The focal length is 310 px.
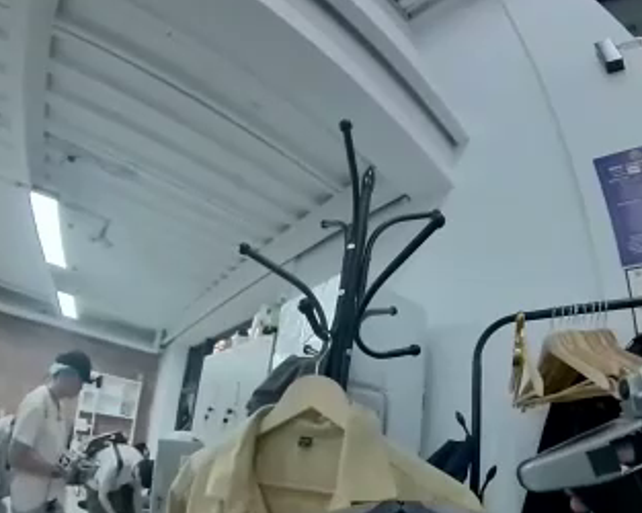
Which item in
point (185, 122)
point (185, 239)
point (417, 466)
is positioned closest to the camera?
point (417, 466)

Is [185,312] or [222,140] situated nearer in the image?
[222,140]

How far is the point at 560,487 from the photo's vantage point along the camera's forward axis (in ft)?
0.43

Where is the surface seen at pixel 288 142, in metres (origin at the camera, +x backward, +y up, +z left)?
(-1.790, 0.631, 0.189)

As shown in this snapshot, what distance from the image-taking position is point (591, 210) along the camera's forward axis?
80.5cm

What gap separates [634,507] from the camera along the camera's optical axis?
0.330 feet

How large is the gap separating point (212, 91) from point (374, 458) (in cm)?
176.6

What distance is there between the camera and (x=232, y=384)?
51.21 inches

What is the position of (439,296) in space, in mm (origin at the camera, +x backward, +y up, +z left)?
(-1159, -144, -465)

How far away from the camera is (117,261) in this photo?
3.33 meters

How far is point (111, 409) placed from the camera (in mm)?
4067

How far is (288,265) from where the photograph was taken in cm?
245.3

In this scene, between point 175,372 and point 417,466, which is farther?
point 175,372

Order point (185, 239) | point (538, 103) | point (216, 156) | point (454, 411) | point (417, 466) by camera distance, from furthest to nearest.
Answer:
1. point (185, 239)
2. point (216, 156)
3. point (538, 103)
4. point (454, 411)
5. point (417, 466)

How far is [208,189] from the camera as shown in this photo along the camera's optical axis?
221.5 centimetres

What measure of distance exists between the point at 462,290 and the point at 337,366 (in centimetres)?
80.7

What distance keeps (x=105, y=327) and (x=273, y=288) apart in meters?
3.37

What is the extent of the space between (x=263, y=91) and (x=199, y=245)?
1694 millimetres

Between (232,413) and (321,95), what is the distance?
4.288 ft

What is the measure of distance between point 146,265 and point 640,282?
12.767 ft

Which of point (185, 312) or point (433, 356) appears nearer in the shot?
point (433, 356)

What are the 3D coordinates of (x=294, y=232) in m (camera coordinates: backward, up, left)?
(-2.380, 0.175, 0.196)

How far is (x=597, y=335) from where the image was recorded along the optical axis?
18.81 inches
